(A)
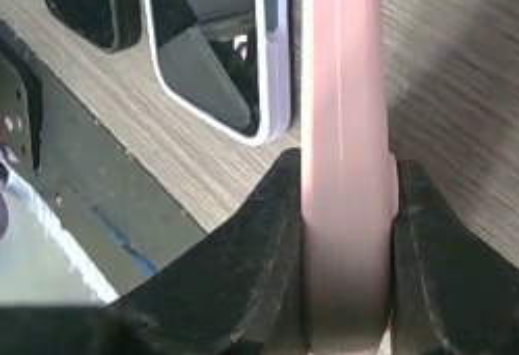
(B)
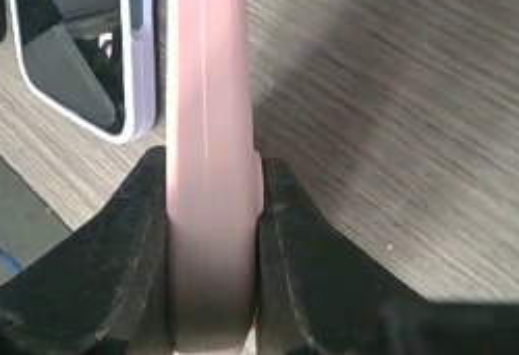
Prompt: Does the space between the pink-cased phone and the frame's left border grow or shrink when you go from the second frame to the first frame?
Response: grow

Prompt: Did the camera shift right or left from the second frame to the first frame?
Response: left

